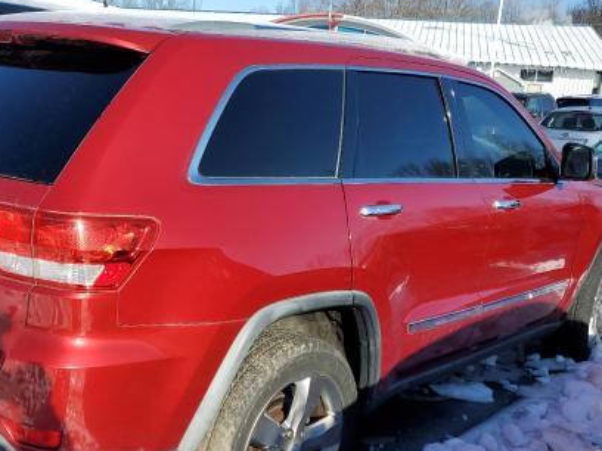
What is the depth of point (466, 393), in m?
4.301
